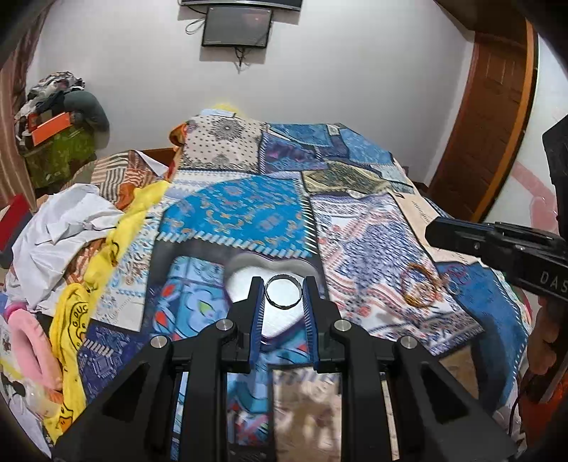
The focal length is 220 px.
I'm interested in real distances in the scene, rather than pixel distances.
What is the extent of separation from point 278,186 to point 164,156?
65.0 centimetres

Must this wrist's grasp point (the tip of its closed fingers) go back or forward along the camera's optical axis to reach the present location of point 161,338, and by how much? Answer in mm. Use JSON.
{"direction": "back", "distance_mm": 66}

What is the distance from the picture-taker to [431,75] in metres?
1.207

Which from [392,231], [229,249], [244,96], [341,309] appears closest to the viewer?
[341,309]

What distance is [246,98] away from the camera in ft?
4.052

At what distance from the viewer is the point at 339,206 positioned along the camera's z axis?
0.377 m

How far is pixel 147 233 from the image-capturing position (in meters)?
0.257

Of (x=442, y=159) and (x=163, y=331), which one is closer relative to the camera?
(x=163, y=331)

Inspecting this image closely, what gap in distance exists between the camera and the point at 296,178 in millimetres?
496

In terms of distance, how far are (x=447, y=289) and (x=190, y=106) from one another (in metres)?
1.541

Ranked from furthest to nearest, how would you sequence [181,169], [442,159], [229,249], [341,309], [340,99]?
1. [442,159]
2. [340,99]
3. [181,169]
4. [229,249]
5. [341,309]

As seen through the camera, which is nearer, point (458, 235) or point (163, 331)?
point (458, 235)

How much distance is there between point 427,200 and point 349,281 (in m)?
0.388

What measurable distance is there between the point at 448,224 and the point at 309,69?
1.486 metres

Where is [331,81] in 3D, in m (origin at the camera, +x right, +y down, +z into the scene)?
(0.325, -1.022, 1.239)

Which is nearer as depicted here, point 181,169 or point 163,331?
point 163,331

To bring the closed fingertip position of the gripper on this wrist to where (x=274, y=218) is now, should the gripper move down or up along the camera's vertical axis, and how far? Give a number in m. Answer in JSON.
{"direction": "up", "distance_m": 0.050}

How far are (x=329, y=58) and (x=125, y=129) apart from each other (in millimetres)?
1493

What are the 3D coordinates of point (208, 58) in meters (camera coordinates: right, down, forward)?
(-0.472, -1.058, 0.982)

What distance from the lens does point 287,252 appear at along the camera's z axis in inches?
11.43

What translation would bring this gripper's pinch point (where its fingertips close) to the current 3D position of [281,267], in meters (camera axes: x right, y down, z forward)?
(-0.003, 0.008, 0.109)

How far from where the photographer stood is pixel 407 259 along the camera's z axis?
24.8 centimetres

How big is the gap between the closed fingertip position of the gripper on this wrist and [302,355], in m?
0.101

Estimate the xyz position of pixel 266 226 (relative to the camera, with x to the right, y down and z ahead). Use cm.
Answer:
(-2.6, -0.3, 31.7)

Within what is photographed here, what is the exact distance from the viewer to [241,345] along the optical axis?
72mm

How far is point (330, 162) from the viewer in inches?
21.94

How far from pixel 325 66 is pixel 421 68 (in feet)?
2.945
